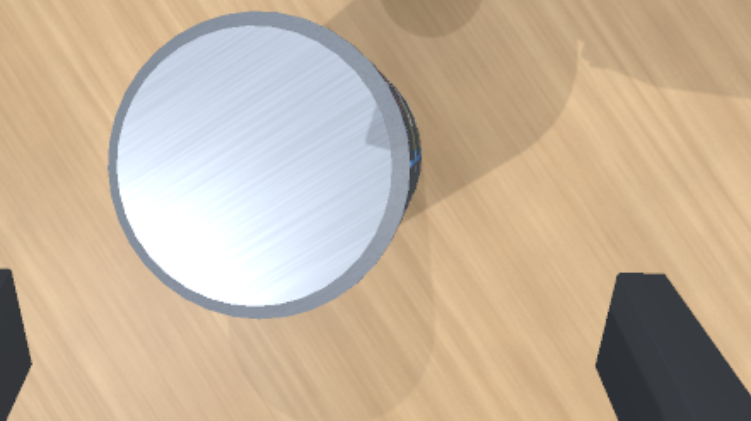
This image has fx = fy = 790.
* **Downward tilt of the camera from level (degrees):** 83
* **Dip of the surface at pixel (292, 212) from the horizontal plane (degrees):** 0
